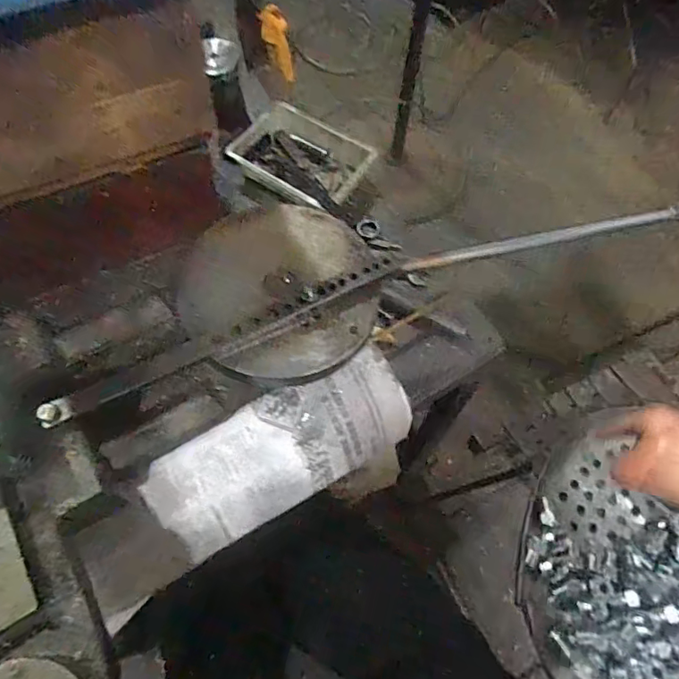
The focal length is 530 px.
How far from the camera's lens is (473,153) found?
1.62m

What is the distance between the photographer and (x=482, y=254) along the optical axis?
53.8 centimetres

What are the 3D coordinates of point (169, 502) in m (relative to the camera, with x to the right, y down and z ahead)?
(-0.170, 0.163, 0.524)

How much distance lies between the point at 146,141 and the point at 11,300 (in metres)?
0.20

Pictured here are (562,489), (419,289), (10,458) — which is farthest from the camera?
(419,289)

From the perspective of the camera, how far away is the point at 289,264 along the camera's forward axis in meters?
0.52

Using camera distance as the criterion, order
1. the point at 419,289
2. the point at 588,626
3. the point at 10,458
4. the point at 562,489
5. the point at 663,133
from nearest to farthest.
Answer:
the point at 10,458, the point at 588,626, the point at 562,489, the point at 419,289, the point at 663,133

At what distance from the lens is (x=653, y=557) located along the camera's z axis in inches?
21.29

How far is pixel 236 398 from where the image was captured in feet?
1.59

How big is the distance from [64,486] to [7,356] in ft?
0.40

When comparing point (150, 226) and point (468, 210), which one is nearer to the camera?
point (150, 226)

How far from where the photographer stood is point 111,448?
0.44m

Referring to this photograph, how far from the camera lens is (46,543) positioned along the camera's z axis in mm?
394

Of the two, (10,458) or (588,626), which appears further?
(588,626)

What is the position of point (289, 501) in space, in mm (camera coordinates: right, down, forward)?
(-55, 176, 571)

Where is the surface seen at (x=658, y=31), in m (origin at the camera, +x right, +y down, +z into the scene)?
(0.869, -0.840, 1.433)

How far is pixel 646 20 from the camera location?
4.696 ft

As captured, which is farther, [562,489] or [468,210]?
[468,210]

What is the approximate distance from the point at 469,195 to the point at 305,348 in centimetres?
136.8

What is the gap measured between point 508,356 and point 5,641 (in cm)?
112.3

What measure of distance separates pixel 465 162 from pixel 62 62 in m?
1.41

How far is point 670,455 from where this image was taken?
0.41 metres

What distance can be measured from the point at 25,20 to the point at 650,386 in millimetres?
717
